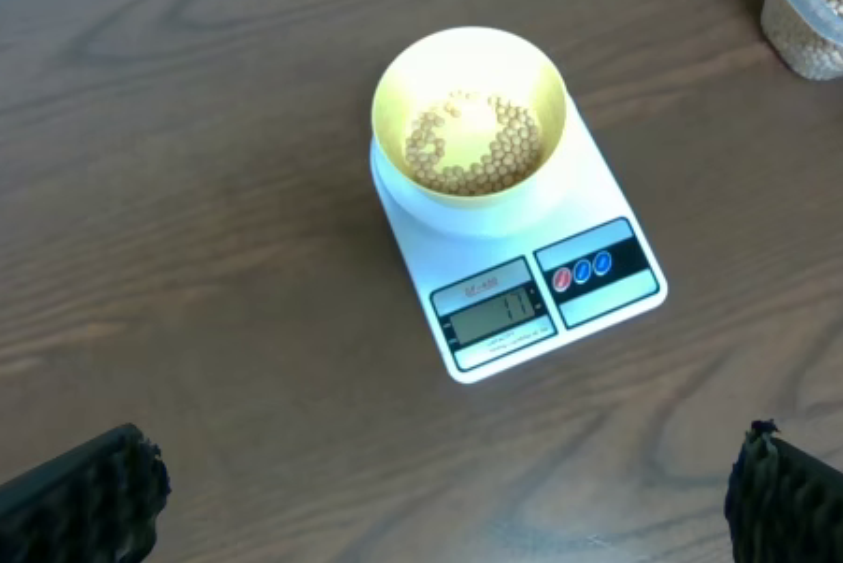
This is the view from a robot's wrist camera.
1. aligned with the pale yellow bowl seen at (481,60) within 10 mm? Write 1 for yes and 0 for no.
0
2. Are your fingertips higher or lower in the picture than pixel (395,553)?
higher
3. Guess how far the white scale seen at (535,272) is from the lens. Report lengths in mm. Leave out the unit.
395
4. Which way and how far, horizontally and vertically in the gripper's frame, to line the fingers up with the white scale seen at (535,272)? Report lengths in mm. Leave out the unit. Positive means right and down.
[54, 111]
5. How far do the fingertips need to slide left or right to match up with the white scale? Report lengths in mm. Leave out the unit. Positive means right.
54
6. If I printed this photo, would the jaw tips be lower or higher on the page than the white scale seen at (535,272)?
lower
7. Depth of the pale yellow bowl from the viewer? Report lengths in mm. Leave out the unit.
400
